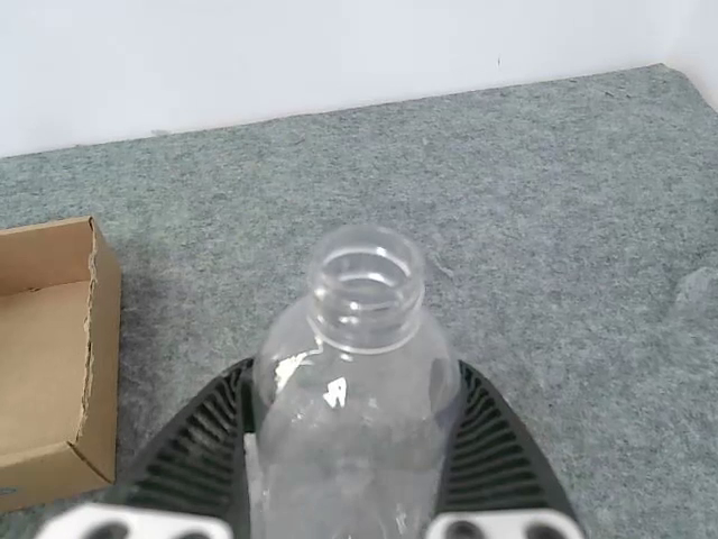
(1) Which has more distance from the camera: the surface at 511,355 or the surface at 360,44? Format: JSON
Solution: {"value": "surface at 360,44"}
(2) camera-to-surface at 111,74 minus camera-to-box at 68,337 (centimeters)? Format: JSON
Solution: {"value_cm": 10.9}
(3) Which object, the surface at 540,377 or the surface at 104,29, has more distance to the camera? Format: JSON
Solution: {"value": "surface at 104,29"}
